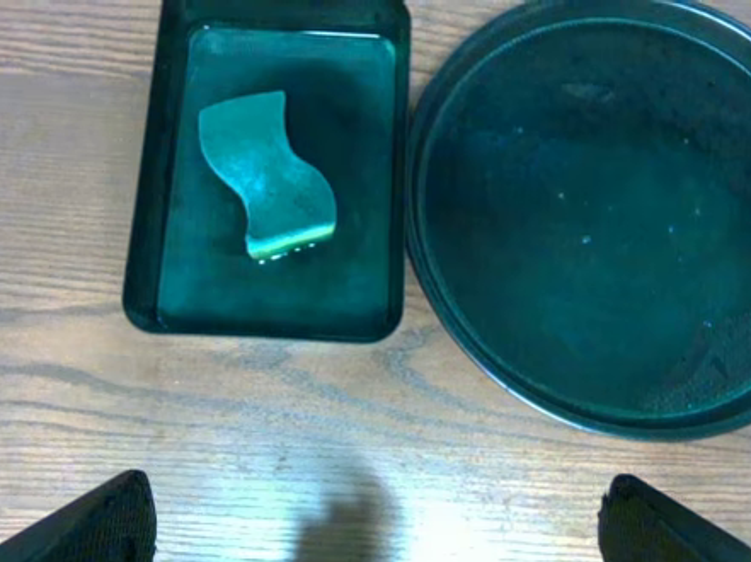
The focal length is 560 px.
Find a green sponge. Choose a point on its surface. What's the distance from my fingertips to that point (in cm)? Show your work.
Where the fingertips would meet: at (372, 502), depth ≈ 9.5 cm
Green sponge: at (281, 188), depth ≈ 39.2 cm
Ahead = object depth - fingertip depth = 39.2 - 9.5 = 29.7 cm
Right of the fingertips ≈ -6.7 cm
Down from the fingertips ≈ -11.7 cm
Distance = √(ahead² + right² + down²) = √(29.7² + (-6.7)² + (-11.7)²) = 32.6 cm
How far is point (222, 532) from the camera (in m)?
0.376
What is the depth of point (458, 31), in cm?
45.5
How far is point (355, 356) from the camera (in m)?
0.403
